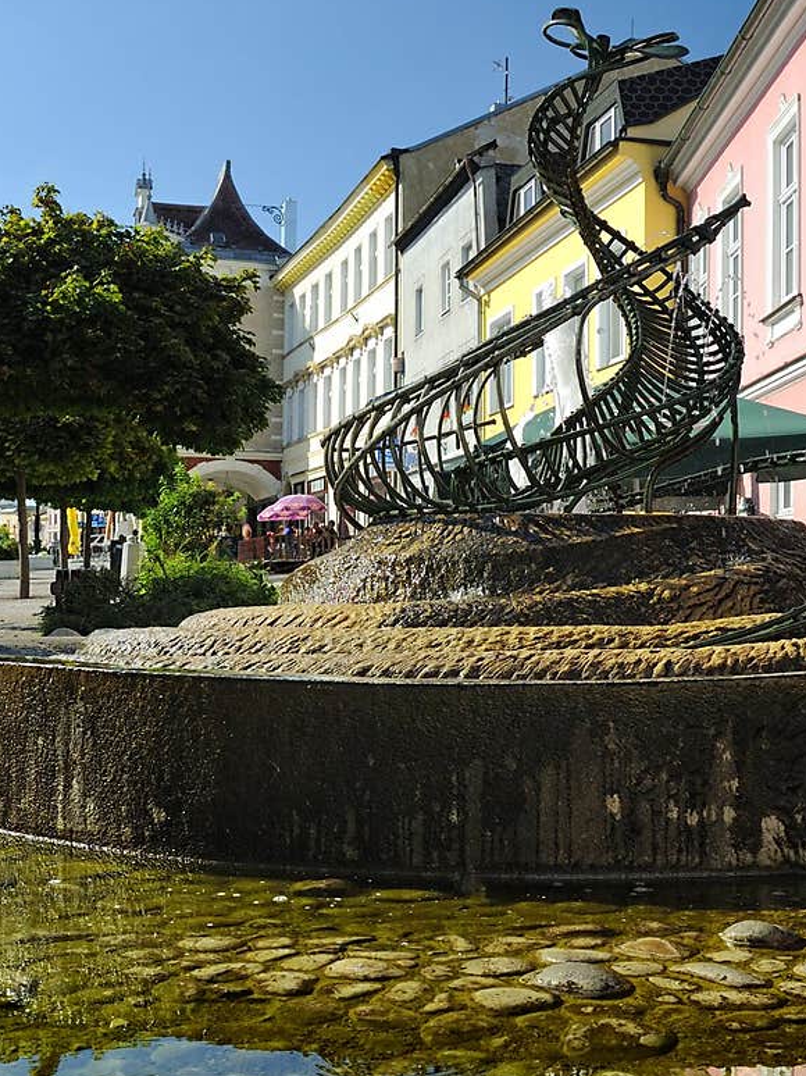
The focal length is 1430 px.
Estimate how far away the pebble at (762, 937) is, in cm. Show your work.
Endpoints: (719, 935), (802, 938)
Actual size ≈ 22.5 cm
Apparent size = √((802 - 719)² + (938 - 935)²) = 83 px
Depth = focal length · actual size / apparent size = 1430 · 22.5 / 83 = 387.7 cm
